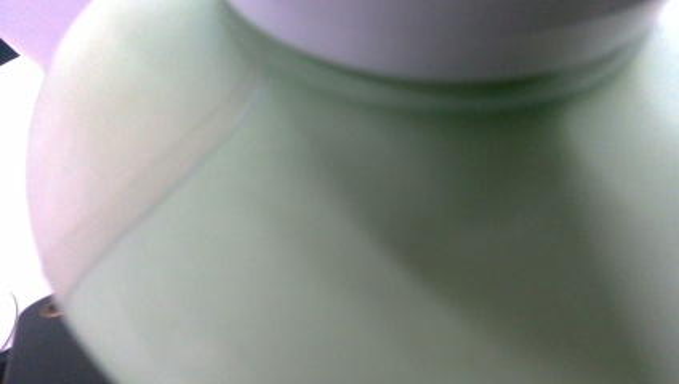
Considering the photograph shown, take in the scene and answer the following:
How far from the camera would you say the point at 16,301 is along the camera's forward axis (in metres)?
0.21

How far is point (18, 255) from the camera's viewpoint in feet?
0.74

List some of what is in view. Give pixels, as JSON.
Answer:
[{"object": "green bottle", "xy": [361, 240]}]
